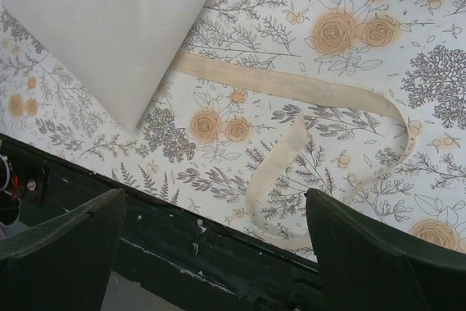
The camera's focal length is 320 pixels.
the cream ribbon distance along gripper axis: 7.3 inches.
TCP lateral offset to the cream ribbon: Right: 3.6 inches.
